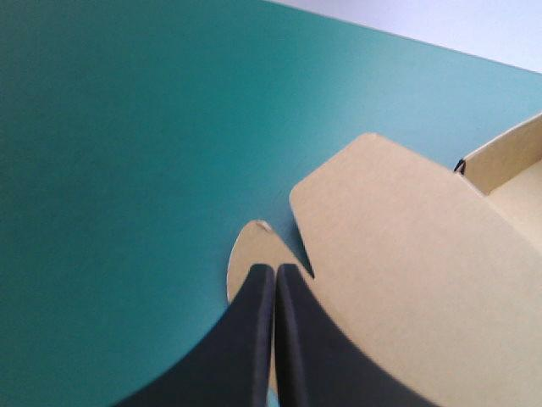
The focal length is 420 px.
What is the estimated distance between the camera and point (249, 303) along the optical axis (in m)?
0.09

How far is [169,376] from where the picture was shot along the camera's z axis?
0.07 m

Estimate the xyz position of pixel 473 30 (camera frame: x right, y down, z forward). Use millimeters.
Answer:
(312, -234, 647)

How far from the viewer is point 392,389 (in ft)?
0.21

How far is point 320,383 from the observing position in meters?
0.07

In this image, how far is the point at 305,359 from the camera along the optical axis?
0.07 metres

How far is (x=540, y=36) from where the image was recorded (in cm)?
63.7

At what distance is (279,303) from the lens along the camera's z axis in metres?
0.10

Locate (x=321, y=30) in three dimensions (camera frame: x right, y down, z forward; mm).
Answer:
(73, -217, 598)

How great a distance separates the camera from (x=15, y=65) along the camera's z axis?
0.56m

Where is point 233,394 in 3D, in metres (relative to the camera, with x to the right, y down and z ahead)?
(-0.005, 0.031, 0.061)

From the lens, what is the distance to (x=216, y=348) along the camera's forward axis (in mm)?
77
